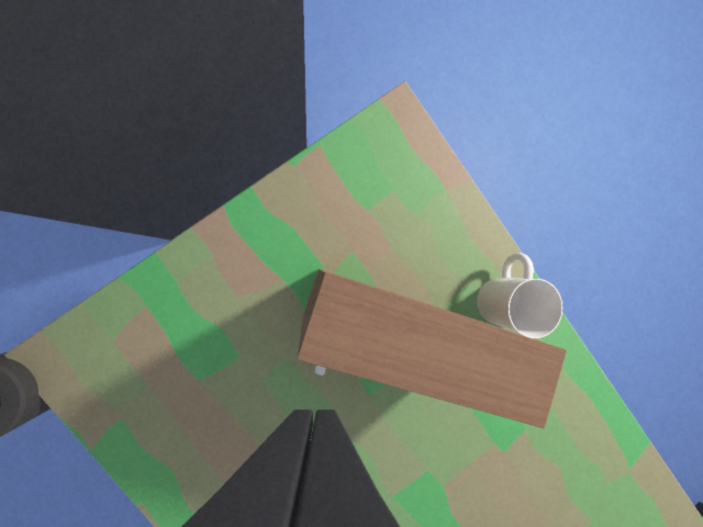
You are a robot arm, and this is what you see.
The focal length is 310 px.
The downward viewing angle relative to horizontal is 82 deg.
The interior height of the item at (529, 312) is 7.0 centimetres.
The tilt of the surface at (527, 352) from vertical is 90 deg.
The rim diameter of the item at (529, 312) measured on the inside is 7.0 centimetres.
